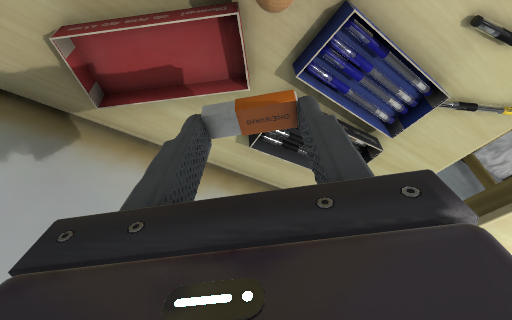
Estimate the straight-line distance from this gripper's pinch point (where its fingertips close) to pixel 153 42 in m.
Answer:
0.161

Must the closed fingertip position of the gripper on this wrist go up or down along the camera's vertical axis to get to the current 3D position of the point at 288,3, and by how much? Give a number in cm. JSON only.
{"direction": "up", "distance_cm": 8.1}

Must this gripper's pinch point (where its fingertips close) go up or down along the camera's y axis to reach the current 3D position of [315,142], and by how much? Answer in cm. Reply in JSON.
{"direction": "down", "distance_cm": 1.8}

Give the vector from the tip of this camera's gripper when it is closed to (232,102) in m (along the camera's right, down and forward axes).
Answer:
(-0.013, -0.011, -0.008)

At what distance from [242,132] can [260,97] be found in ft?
0.086

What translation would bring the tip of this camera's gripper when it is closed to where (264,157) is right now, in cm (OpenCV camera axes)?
(1.5, 2.2, 22.5)

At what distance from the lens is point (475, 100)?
35.0 cm

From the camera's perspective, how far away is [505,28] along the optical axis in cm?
28.2

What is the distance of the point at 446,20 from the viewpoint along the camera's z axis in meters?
0.273

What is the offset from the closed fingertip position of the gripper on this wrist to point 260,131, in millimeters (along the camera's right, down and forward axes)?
(5, 6, 0)

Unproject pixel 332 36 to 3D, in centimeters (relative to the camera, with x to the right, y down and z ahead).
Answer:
(7.1, -11.4, 25.2)

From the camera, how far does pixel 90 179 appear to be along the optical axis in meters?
0.305

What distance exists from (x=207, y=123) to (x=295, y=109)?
0.057 meters

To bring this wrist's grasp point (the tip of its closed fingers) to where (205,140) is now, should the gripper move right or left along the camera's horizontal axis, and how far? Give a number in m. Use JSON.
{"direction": "left", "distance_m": 0.030}

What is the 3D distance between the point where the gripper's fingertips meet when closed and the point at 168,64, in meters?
0.158

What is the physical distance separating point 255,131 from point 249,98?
22mm

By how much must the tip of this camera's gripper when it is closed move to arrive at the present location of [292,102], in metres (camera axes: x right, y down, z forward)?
(0.025, -0.010, -0.017)

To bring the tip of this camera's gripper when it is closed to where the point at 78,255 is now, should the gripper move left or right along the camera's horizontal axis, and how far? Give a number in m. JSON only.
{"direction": "left", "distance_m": 0.042}

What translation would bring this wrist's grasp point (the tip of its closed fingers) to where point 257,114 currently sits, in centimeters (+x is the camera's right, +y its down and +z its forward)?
(0.3, -0.3, -1.1)

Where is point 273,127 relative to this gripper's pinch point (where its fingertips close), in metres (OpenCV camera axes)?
(0.014, 0.004, -0.003)
